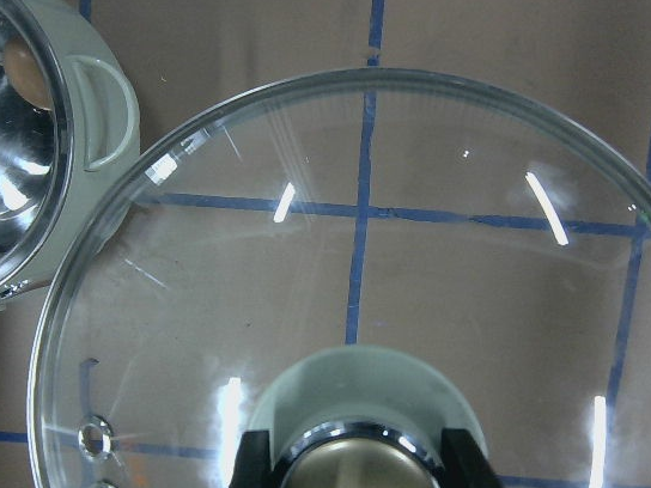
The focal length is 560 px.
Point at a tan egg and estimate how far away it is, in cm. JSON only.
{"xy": [19, 63], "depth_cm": 40.1}
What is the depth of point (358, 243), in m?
0.48
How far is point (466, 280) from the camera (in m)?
0.48
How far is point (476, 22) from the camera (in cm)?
44.7
